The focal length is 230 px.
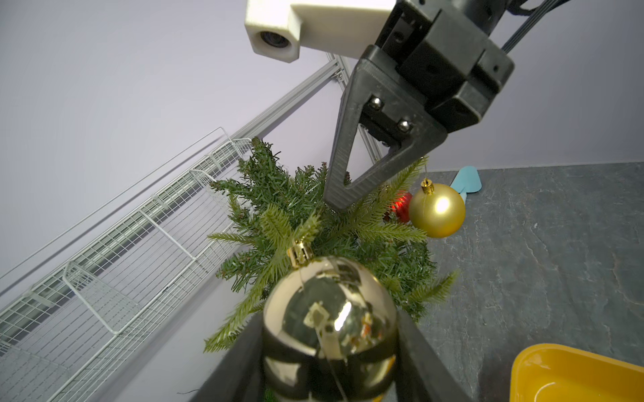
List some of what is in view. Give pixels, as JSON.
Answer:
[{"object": "mirror-like bauble", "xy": [329, 299]}]

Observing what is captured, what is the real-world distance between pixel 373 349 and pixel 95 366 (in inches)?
16.95

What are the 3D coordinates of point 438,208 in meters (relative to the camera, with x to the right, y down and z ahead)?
(0.120, 0.010, 0.239)

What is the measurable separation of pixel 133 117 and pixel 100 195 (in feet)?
0.466

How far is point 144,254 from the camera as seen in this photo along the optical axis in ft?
1.422

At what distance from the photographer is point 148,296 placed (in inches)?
17.25

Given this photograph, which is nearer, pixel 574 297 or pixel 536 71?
pixel 574 297

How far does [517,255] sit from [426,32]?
479 millimetres

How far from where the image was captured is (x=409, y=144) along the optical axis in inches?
5.19

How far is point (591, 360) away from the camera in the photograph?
247mm

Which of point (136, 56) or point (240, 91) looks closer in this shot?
point (136, 56)

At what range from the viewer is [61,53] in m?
0.355

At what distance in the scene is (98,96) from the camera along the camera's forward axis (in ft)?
1.262

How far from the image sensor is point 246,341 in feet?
0.226

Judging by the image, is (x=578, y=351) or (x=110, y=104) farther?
(x=110, y=104)

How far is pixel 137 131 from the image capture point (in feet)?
1.380

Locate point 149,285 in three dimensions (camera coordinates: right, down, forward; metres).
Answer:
(-0.343, 0.159, 0.440)

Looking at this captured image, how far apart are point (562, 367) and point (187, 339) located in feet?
2.069
